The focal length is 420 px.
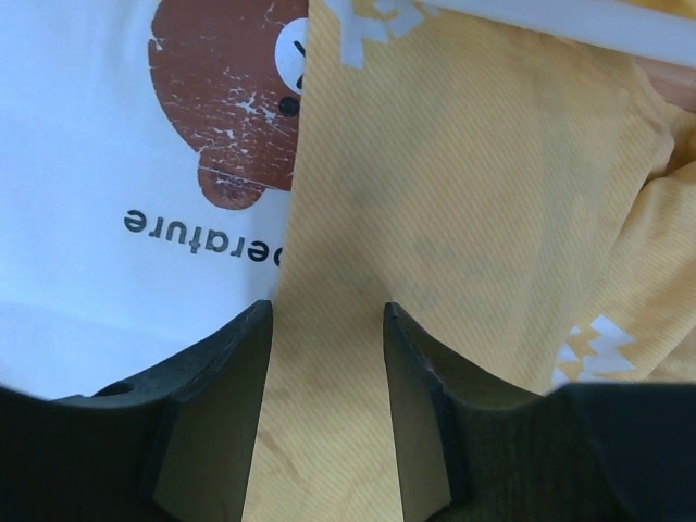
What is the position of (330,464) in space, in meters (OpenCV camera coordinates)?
(-0.006, 0.083, 0.169)

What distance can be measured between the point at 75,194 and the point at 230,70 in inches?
2.54

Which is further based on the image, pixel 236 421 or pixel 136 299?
pixel 136 299

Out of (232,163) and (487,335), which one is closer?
(232,163)

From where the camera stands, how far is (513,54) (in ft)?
0.51

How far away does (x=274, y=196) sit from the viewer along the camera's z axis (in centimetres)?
14.4

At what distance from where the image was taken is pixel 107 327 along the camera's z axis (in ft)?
0.49

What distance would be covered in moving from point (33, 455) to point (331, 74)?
0.419ft

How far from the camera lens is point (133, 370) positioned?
0.15 m

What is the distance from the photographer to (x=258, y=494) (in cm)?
17.1

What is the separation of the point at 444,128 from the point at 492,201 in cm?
3.3

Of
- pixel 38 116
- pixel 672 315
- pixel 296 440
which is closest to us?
pixel 38 116

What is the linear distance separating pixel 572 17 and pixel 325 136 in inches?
3.36

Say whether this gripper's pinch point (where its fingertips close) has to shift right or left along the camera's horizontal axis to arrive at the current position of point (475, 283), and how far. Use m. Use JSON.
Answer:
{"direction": "right", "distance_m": 0.057}

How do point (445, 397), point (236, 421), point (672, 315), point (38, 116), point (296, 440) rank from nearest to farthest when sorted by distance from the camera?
point (445, 397) → point (236, 421) → point (38, 116) → point (296, 440) → point (672, 315)

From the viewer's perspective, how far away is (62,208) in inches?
5.40

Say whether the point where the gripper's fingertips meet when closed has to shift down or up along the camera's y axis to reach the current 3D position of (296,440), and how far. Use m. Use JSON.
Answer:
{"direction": "down", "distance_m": 0.052}

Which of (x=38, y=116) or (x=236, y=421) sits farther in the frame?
(x=38, y=116)

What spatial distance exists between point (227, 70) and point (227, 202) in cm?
4.2

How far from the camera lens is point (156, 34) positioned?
129 mm

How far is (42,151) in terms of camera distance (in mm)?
132

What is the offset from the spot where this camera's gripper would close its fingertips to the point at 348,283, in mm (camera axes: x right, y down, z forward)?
(8, -10, 5)

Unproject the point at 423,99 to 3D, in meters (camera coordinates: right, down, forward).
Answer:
(0.027, -0.055, 0.147)

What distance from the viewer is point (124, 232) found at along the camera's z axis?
142mm

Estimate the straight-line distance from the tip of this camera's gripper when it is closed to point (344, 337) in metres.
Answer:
0.01

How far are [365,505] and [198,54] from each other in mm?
186

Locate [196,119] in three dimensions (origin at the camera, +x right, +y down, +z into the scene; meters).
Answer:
(-0.048, -0.045, 0.136)
